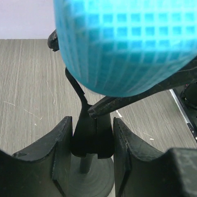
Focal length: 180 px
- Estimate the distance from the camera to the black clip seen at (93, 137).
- Estimated at 12.5cm.
